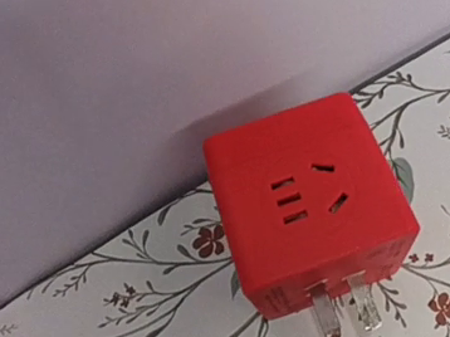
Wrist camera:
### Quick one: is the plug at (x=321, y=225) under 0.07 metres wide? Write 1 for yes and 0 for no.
1

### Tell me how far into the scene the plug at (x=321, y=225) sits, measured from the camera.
0.130 metres

